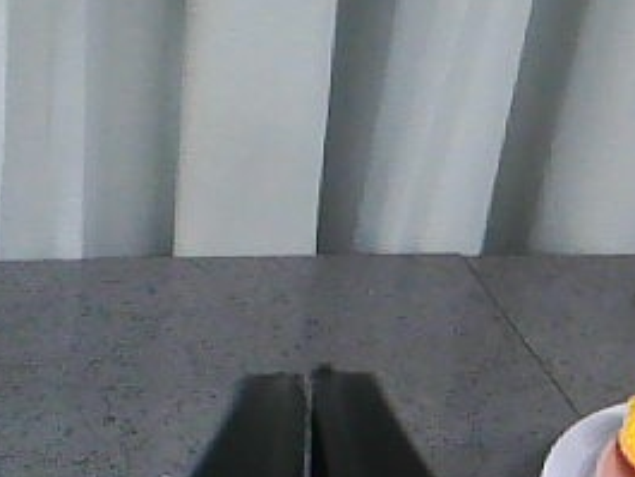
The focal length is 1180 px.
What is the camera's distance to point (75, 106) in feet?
2.262

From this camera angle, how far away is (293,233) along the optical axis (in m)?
0.774

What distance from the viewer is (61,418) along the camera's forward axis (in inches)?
23.61

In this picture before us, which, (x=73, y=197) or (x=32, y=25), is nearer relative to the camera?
(x=32, y=25)

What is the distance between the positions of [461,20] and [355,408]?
0.641 m

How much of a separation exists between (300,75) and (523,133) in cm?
19.1

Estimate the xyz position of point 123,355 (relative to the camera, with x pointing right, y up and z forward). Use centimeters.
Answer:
(-10.7, -6.5, 65.5)

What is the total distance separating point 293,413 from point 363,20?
645 millimetres

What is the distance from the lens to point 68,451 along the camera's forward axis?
579mm

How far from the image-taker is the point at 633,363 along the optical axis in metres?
0.723

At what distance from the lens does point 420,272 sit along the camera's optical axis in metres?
0.783

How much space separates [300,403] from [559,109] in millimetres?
737

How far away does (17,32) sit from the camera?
0.648 meters

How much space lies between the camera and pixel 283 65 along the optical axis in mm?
703

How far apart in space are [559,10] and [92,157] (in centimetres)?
32.1

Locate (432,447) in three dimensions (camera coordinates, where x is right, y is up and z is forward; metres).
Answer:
(0.060, -0.108, 0.623)

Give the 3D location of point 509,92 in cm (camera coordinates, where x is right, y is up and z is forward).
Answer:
(12.6, 9.6, 77.0)

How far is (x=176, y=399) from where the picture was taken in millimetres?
627

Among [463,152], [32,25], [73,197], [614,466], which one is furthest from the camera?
[463,152]

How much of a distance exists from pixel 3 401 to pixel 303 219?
241 mm

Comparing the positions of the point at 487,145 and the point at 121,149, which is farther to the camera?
the point at 487,145

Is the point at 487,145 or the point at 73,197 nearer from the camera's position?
the point at 73,197

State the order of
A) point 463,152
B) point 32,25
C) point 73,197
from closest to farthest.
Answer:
1. point 32,25
2. point 73,197
3. point 463,152
